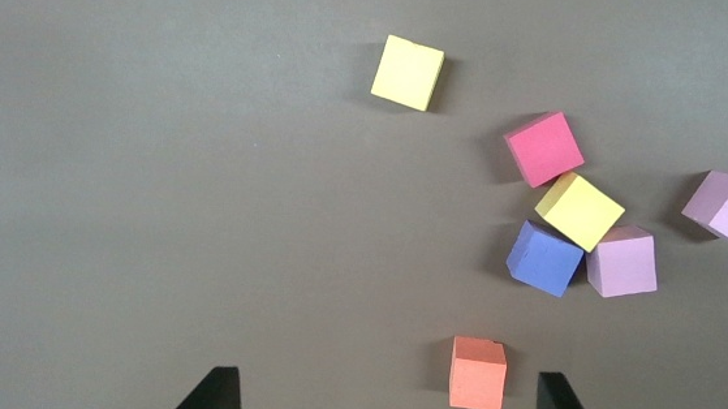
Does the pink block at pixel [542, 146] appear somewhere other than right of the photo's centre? no
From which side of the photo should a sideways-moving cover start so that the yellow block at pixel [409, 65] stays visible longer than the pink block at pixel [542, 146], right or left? right
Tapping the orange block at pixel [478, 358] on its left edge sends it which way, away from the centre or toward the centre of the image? away from the centre
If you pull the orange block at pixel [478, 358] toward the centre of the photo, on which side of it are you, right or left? left
